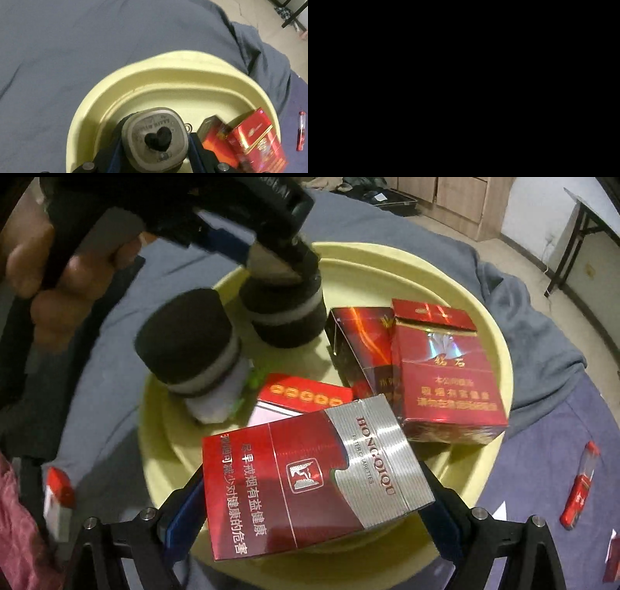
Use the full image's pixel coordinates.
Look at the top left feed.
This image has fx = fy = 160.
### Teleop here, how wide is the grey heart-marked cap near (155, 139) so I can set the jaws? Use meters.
About 0.043 m

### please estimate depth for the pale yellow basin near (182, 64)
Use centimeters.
About 15.0 cm

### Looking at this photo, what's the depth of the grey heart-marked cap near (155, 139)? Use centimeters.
About 9.4 cm

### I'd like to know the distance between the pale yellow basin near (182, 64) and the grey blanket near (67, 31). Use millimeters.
About 159 mm

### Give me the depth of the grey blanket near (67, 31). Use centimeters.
About 17.8 cm

